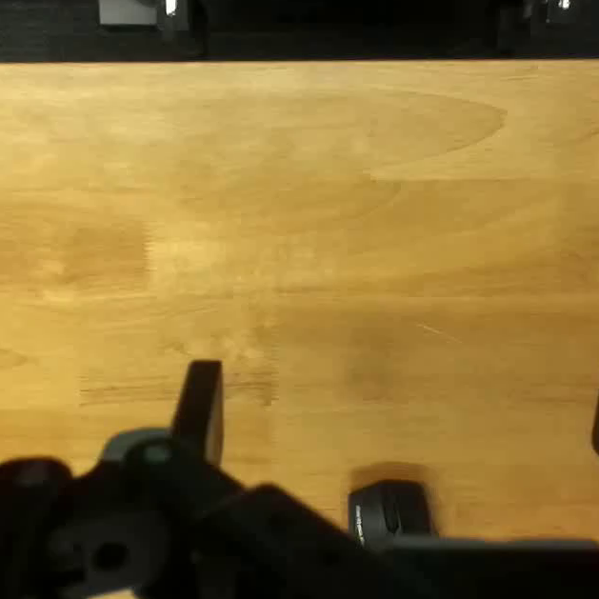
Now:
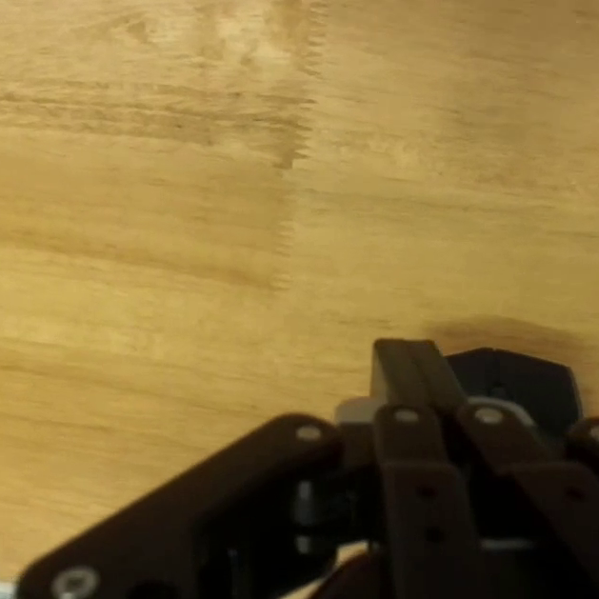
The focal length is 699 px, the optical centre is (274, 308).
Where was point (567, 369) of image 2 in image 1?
[421, 482]
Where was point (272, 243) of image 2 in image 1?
[266, 441]
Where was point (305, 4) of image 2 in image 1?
[267, 327]
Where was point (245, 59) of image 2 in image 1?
[239, 356]
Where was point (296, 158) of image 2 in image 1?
[272, 400]
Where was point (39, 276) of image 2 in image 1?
hidden
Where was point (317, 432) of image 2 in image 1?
on the gripper
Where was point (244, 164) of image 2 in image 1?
[245, 406]
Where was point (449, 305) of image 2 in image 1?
[360, 459]
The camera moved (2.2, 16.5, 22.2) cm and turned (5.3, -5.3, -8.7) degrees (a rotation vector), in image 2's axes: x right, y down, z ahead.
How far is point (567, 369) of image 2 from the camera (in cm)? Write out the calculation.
In image 1: (421, 482)
Lens distortion: small
Without the rotation = (421, 482) rotated by (-5.3, 5.3, 8.7) degrees = (460, 584)
Shift in y = 584 - 369 = 215 px
Pixels from centre = 584 - 308 = 276 px
Depth = (focal length × move down - pixels from centre × move ahead) / shift = (699 × 16.5 - 276 × 22.2) / 215 = (11533.5 - 6127.2) / 215 = 5406.3 / 215 = 25.1 cm
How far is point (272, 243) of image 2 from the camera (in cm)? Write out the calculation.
In image 1: (266, 441)
Lens distortion: small
Without the rotation = (266, 441) rotated by (-5.3, 5.3, 8.7) degrees = (306, 512)
Shift in y = 512 - 243 = 269 px
Pixels from centre = 512 - 308 = 204 px
Depth = (focal length × move down - pixels from centre × move ahead) / shift = (699 × 16.5 - 204 × 22.2) / 269 = (11533.5 - 4528.8) / 269 = 7004.7 / 269 = 26.0 cm
